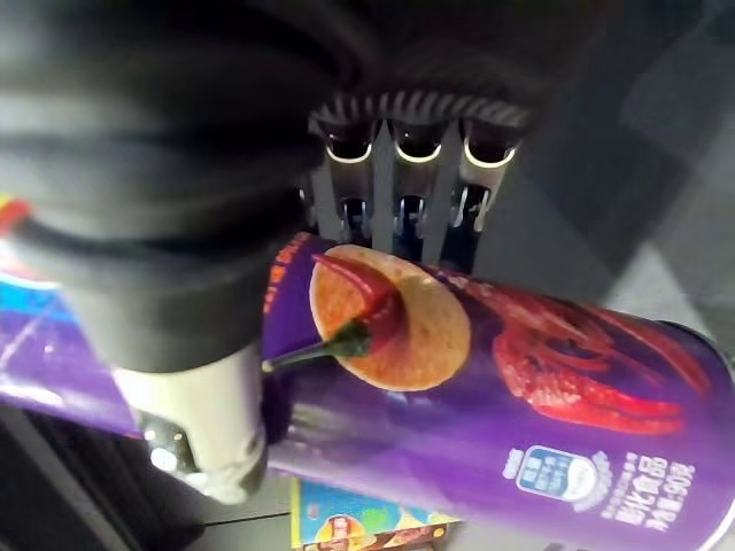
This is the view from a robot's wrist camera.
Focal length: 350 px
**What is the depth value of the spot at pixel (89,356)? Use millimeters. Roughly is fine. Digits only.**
86

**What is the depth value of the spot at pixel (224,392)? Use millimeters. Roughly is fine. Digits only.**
62

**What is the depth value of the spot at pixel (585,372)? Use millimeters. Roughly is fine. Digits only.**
88

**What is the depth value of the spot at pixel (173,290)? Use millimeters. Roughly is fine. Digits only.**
47

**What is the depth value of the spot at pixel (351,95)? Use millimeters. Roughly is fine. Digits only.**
61

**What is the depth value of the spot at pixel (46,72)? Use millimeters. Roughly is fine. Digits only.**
33

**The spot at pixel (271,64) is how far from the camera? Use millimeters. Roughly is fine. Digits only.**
42

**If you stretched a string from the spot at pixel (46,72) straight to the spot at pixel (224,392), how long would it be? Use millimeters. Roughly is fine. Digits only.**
50

